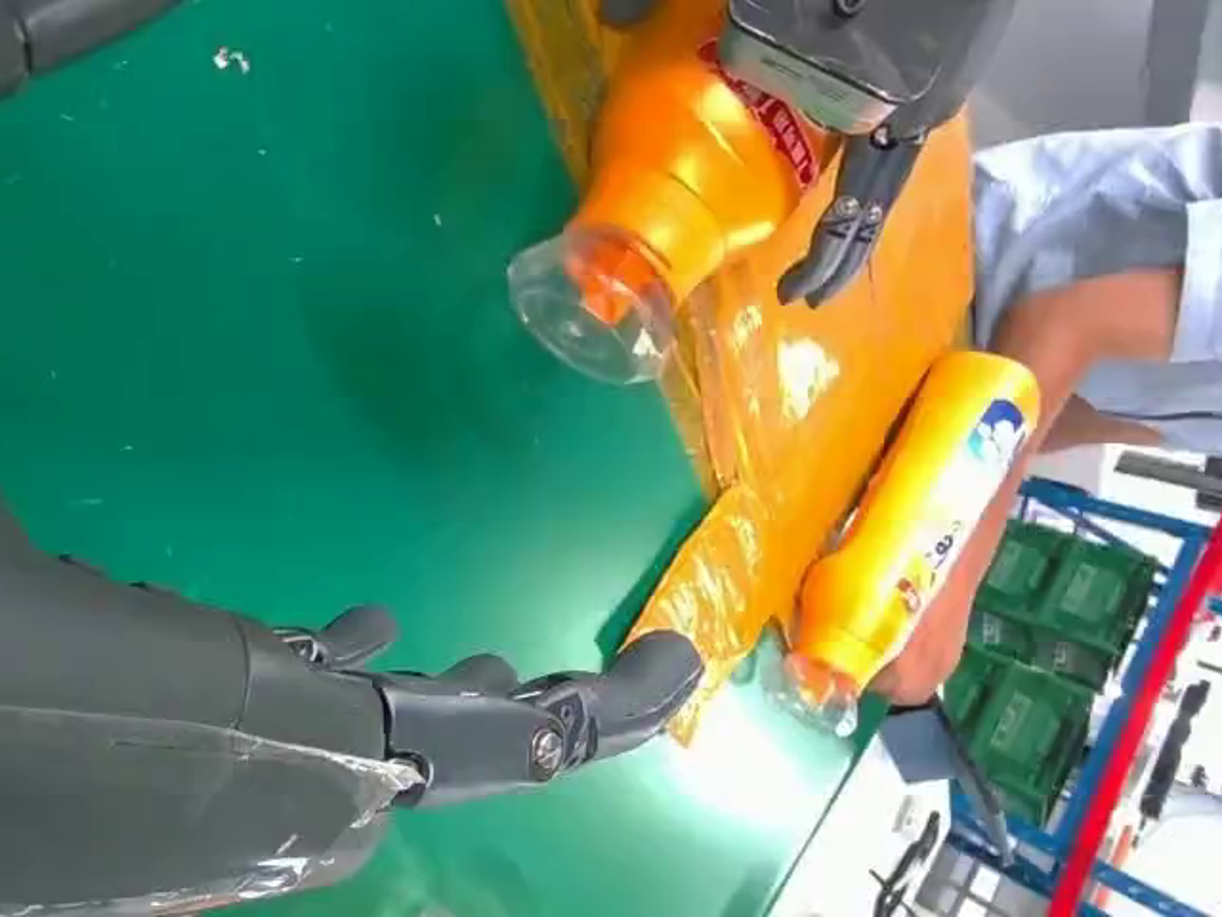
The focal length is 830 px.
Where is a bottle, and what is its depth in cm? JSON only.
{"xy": [869, 587], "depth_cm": 54.3}
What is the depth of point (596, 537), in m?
0.41
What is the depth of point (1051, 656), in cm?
282.4
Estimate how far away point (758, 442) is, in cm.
48.9
